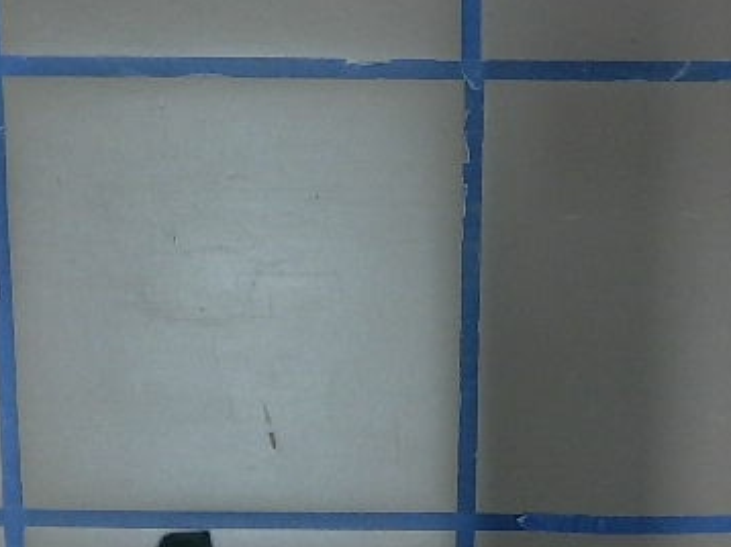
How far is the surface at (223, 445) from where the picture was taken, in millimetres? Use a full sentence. The depth of the surface at (223, 445) is 514 millimetres.
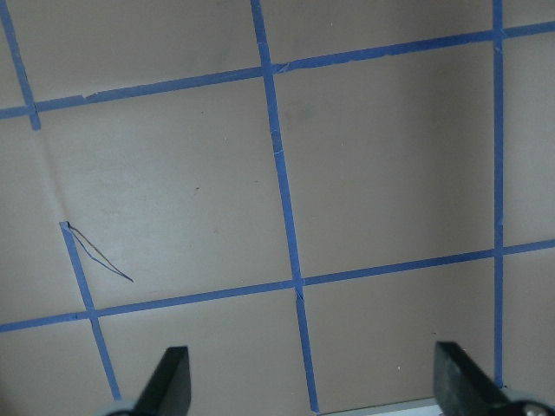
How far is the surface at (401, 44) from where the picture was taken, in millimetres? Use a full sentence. The depth of the surface at (401, 44) is 411 millimetres.
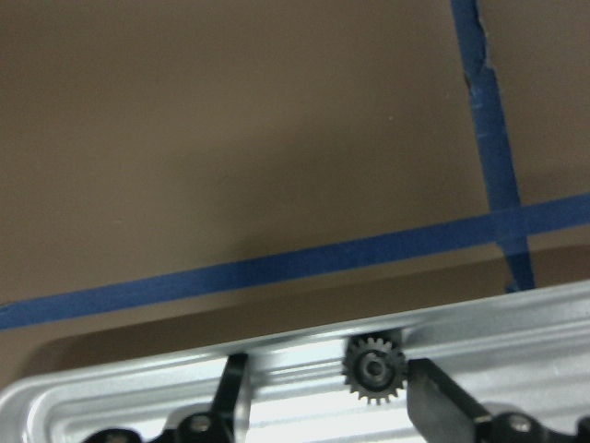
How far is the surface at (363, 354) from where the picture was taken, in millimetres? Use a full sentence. The depth of the surface at (363, 354) is 145 millimetres.
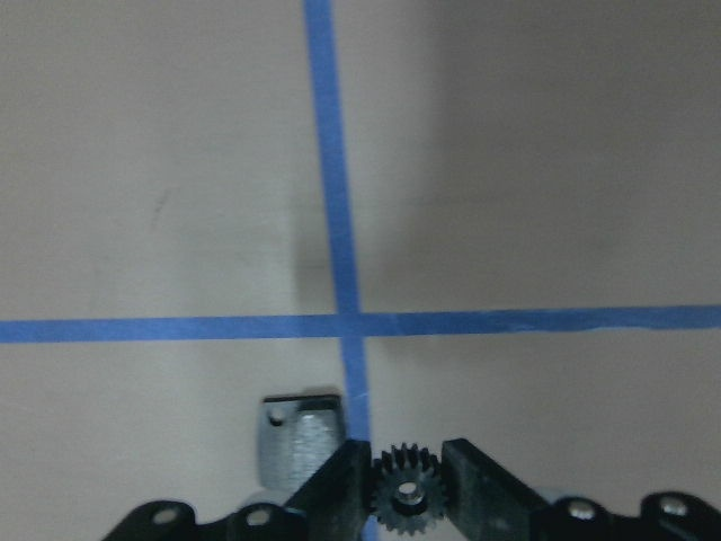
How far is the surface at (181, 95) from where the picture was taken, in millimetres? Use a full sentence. The depth of the surface at (181, 95) is 203 millimetres.
